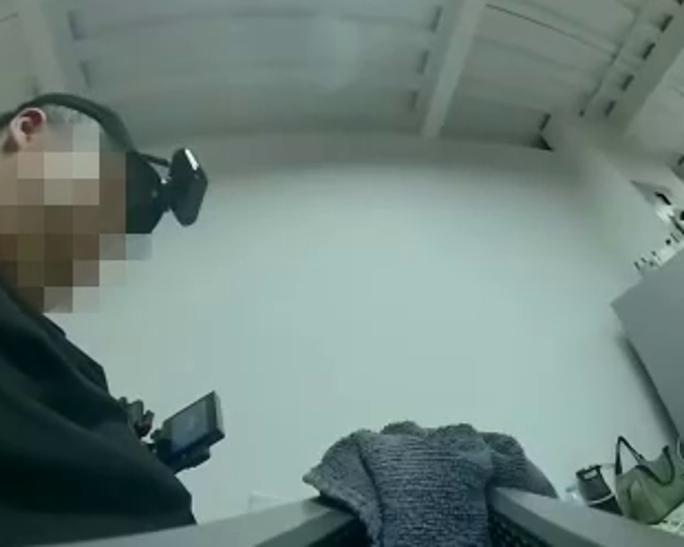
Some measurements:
Estimate the camera's range to the surface at (451,91). In feet, please.
4.9 feet
The surface at (248,210) or the surface at (453,135), farther from camera?
The surface at (453,135)
Compare the depth of the surface at (296,137) and the surface at (462,287); which is closer to the camera?
The surface at (462,287)
How much distance separates the camera from the surface at (354,122)? In feet, please.
5.7 feet
Give me the range from the camera to the surface at (437,347). In feet, please.
3.1 feet
Please estimate how far the surface at (453,135) lies from the surface at (248,210). In feet, please.
4.0 feet
How far does the surface at (296,137) sit from the surface at (462,287)? In feet, please.
3.4 feet
